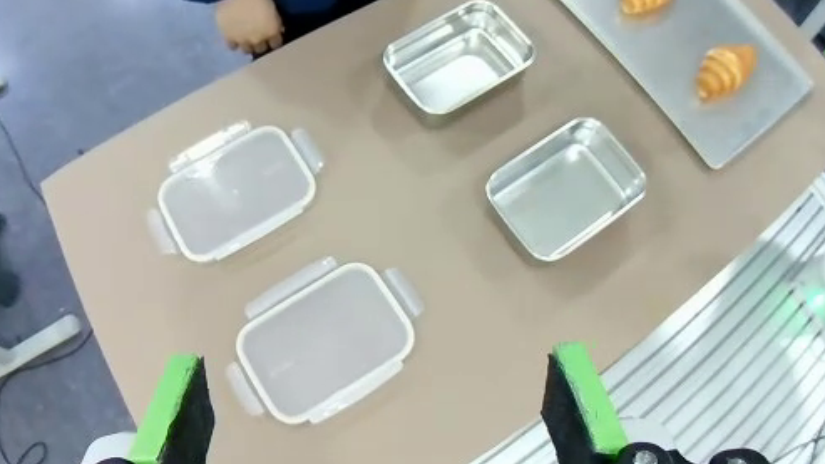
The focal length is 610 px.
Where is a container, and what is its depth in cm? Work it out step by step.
Pixel: (332, 334)
Edge pixels: (237, 392), (411, 286)
Span in the image = √((411 - 237)² + (392 - 286)²) = 204 px
Actual span ≈ 23.8 cm
Depth = focal length × actual span / span in the image = 610 × 23.8 / 204 = 71.2 cm
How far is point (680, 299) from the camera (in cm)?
69.2
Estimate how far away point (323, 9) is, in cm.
88.8
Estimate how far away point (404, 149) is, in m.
0.778
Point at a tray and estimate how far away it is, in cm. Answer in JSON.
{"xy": [663, 46], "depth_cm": 84.5}
